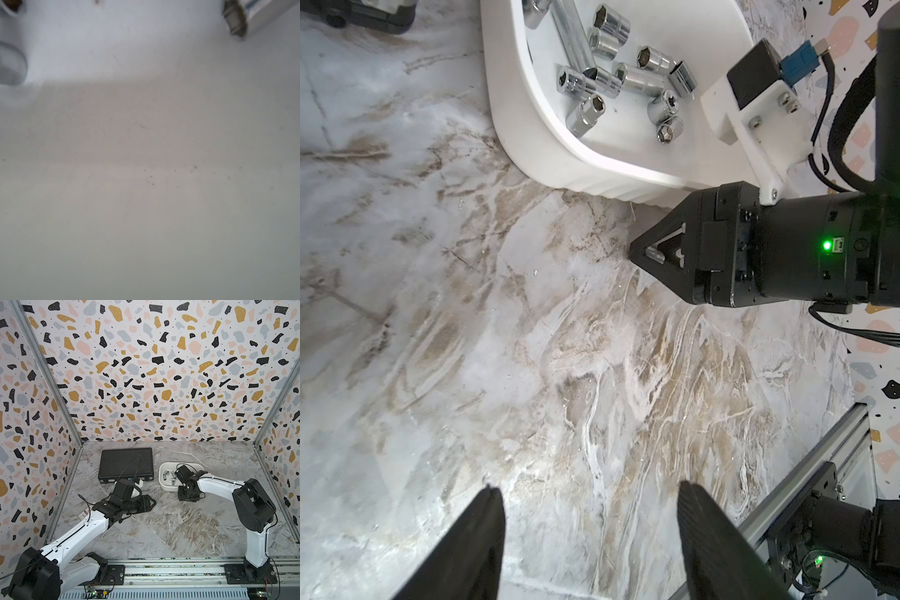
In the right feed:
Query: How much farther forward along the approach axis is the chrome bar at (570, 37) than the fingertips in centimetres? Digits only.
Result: 23.5
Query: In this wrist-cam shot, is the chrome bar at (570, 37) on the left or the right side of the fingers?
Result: left
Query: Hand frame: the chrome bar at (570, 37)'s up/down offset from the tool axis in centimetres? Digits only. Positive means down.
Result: -14.3
